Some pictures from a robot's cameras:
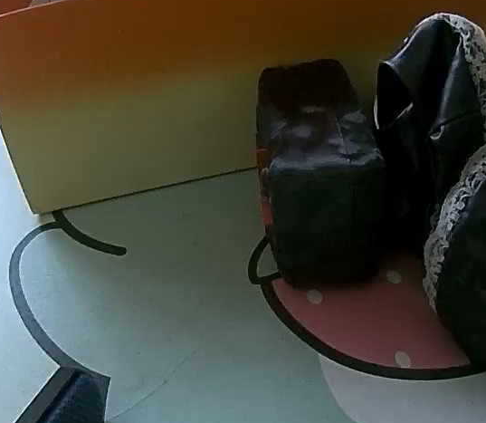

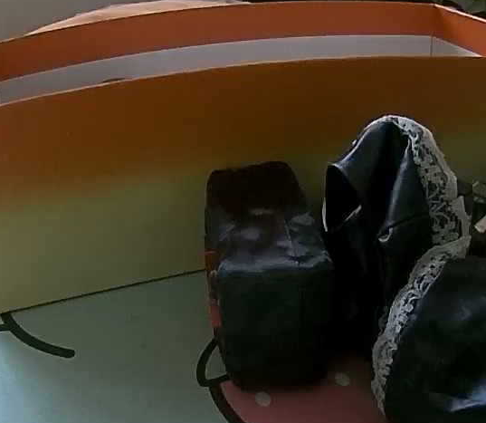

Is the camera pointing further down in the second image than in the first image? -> no
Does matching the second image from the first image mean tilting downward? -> no
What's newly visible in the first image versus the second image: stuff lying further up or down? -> down
